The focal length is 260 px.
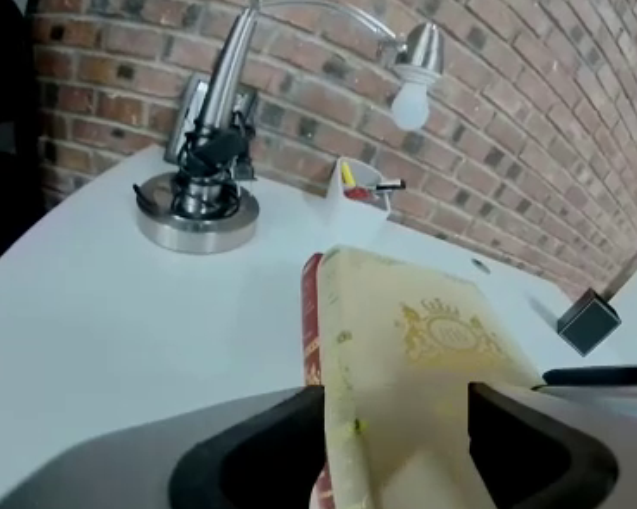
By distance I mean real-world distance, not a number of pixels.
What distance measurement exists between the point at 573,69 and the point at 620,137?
30.6 centimetres

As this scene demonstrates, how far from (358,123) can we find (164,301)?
397 millimetres

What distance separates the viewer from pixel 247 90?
394 millimetres

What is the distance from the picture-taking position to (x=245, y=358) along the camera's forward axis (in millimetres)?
212

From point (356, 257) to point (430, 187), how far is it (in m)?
0.398

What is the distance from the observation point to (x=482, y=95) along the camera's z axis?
1.269ft

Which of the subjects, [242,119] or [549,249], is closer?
[242,119]

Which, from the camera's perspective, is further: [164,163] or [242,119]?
[164,163]

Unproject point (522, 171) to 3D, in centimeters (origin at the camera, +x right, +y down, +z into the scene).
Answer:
(46.4, -20.6, 47.3)

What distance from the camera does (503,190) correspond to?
50.5 centimetres

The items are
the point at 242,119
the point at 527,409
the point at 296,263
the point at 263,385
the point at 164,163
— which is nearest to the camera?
the point at 527,409

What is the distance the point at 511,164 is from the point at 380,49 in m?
0.381

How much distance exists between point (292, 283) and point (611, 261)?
1320 millimetres

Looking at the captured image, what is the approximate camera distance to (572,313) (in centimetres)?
37.8

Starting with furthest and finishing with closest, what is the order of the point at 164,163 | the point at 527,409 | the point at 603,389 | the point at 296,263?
the point at 164,163 → the point at 296,263 → the point at 603,389 → the point at 527,409

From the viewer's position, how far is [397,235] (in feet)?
1.639

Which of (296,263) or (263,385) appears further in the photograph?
(296,263)

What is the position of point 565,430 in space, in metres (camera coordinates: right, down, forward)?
(0.053, 0.041, 0.034)

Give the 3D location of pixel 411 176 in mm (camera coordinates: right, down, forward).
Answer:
(183, -161, 494)

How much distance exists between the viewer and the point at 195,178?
282 millimetres

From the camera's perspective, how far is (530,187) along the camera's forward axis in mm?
495

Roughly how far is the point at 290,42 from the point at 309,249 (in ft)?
1.079

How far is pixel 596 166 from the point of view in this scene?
1.440 feet
